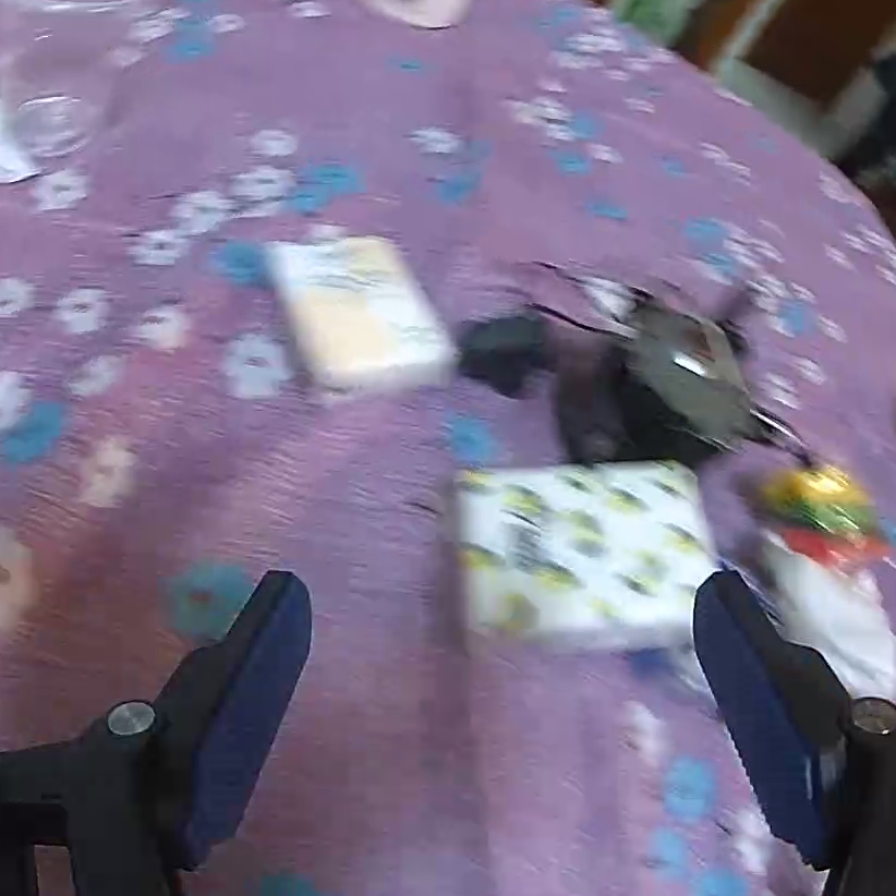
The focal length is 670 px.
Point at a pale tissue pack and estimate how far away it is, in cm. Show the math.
Location: (360, 314)
Endpoints: (283, 321), (435, 308)
Span in the image = sqrt((435 - 283)^2 + (321 - 308)^2) = 153 px
Actual span: about 5.4 cm
Distance from the camera = focal length * actual span / span in the image = 670 * 5.4 / 153 = 23.6 cm
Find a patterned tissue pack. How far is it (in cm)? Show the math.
Location: (578, 559)
Endpoints: (457, 558), (715, 558)
Span in the image = 715 - 457 = 258 px
Actual span: about 7.6 cm
Distance from the camera = focal length * actual span / span in the image = 670 * 7.6 / 258 = 19.7 cm
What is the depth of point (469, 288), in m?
0.28
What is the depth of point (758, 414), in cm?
23.1
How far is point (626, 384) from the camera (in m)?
0.22
